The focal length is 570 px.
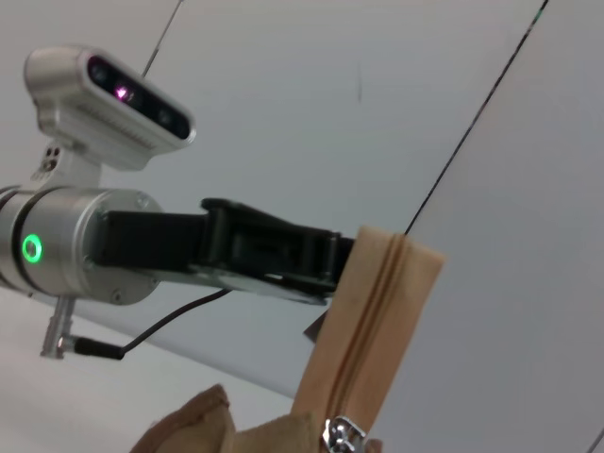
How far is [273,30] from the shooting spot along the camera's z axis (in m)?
0.668

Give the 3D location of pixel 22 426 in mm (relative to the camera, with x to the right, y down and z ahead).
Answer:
(-254, 176, 511)

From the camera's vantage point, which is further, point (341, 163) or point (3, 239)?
point (341, 163)

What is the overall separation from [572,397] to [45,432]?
21.19 inches

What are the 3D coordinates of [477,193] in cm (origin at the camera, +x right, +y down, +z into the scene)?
(19.8, -3.9, 67.2)

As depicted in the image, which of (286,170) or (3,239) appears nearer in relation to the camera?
(3,239)

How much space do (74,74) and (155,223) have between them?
70mm

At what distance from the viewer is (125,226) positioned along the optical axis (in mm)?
213

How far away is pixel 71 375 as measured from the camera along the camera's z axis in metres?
0.611

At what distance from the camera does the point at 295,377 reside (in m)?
0.801

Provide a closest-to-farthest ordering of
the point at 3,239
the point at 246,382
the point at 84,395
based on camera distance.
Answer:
the point at 3,239, the point at 84,395, the point at 246,382

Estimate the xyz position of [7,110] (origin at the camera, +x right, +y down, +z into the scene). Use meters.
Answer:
(-0.344, -0.134, 0.660)

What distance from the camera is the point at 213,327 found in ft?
2.553

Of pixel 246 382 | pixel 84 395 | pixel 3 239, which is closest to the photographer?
pixel 3 239

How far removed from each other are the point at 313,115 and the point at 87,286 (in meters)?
0.509

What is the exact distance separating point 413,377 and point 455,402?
0.174ft

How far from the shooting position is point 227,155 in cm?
70.5

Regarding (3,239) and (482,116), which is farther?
(482,116)

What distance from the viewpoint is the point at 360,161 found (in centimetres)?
71.1

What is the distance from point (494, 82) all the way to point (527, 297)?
0.257 metres

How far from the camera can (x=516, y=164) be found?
663 millimetres

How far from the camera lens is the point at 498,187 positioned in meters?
0.666

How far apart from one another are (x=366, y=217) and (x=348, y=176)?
5.8 centimetres
